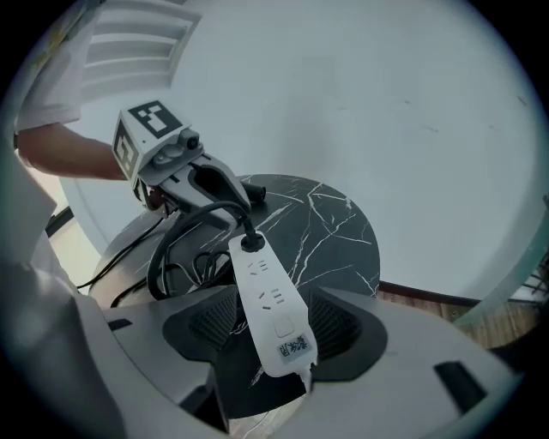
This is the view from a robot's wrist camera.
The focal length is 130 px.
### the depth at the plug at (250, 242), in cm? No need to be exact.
18

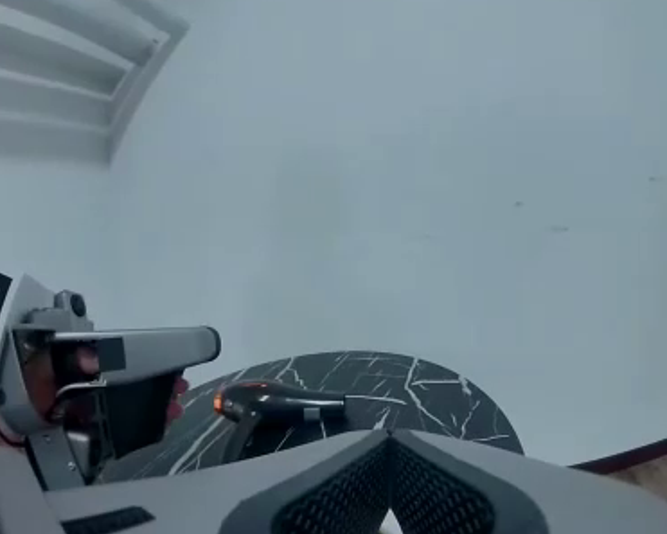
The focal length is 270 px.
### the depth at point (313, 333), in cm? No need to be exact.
80

